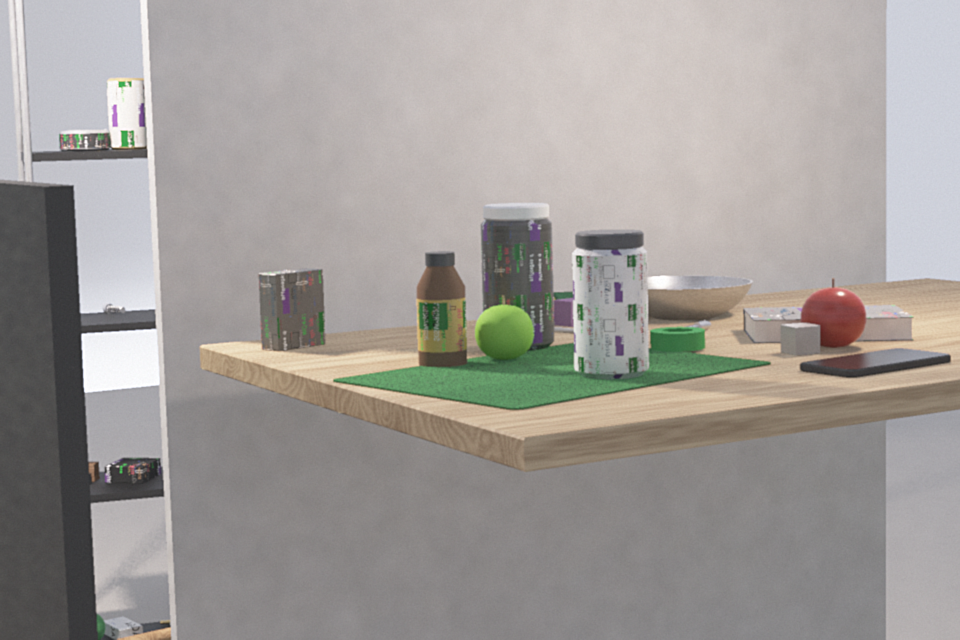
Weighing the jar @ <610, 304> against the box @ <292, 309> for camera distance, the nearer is the jar.
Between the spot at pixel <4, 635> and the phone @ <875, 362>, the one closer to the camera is the spot at pixel <4, 635>.
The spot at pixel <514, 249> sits 183 centimetres from the camera.
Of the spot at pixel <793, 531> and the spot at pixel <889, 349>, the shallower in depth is the spot at pixel <889, 349>.
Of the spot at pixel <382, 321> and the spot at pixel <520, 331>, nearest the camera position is the spot at pixel <520, 331>.
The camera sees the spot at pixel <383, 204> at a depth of 219 centimetres.
